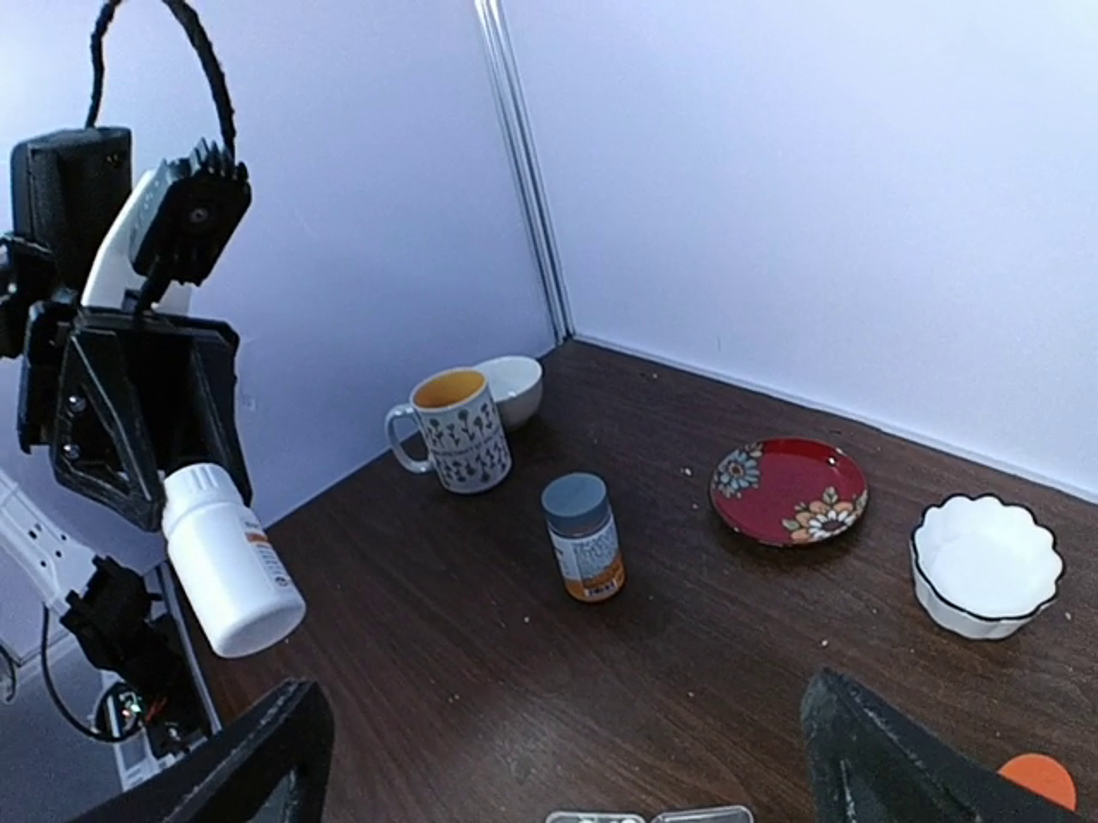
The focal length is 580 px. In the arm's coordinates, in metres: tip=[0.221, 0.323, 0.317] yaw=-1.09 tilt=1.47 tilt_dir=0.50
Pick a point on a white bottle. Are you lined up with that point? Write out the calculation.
White bottle: pixel (242, 592)
Spot straight below the gripper: below the picture
Error right in the picture: about -0.093 m
Error up in the picture: about 0.044 m
Picture right, in the arm's axes = (cos(yaw), sin(yaw)) = (cos(-1.09), sin(-1.09)) = (0.462, -0.887)
Picture up, in the arm's axes = (-sin(yaw), cos(yaw)) = (0.887, 0.462)
Move = error right * picture right + error up * picture up = -0.093 * (0.462, -0.887) + 0.044 * (0.887, 0.462) = (-0.004, 0.103) m
Goal = tip + move = (0.221, 0.323) + (-0.004, 0.103) = (0.217, 0.426) m
Distance to move = sqrt((-0.004)^2 + 0.103^2) = 0.103 m
Lined up (within 0.02 m)? 0.103 >= 0.02, so no
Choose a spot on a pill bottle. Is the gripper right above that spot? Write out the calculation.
Pill bottle: pixel (573, 501)
Spot straight below the gripper: below the picture
Error right in the picture: about -0.031 m
Error up in the picture: about 0.296 m
Picture right, in the arm's axes = (cos(yaw), sin(yaw)) = (cos(-1.09), sin(-1.09)) = (0.462, -0.887)
Picture up, in the arm's axes = (-sin(yaw), cos(yaw)) = (0.887, 0.462)
Move = error right * picture right + error up * picture up = -0.031 * (0.462, -0.887) + 0.296 * (0.887, 0.462) = (0.248, 0.164) m
Goal = tip + move = (0.221, 0.323) + (0.248, 0.164) = (0.469, 0.487) m
Distance to move = sqrt(0.248^2 + 0.164^2) = 0.297 m
Lined up (within 0.02 m)? 0.297 >= 0.02, so no
